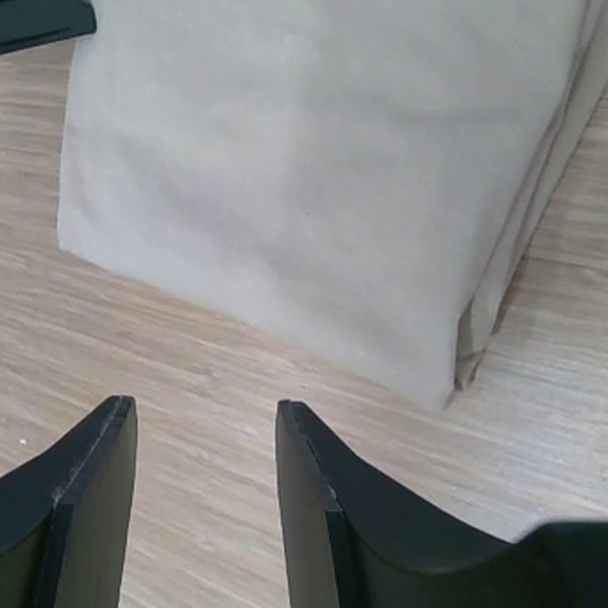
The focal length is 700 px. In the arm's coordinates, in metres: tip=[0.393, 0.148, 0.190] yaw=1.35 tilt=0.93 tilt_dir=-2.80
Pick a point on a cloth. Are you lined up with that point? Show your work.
Cloth: pixel (333, 95)
Spot straight below the gripper: (437, 331)
Error right in the picture ≈ -0.047 m
Error up in the picture ≈ 0.095 m
Picture right, in the arm's axes = (cos(yaw), sin(yaw)) = (cos(1.35), sin(1.35)) = (0.219, 0.976)
Picture up, in the arm's axes = (-sin(yaw), cos(yaw)) = (-0.976, 0.219)
Move = error right · picture right + error up · picture up = -0.047 · (0.219, 0.976) + 0.095 · (-0.976, 0.219) = (-0.103, -0.025) m
New position = tip + move = (0.393, 0.148) + (-0.103, -0.025) = (0.290, 0.123) m
Length of the move = √((-0.103)² + (-0.025)²) = 0.106 m
Lined up (within 0.02 m)? 0.106 ≥ 0.02, so no
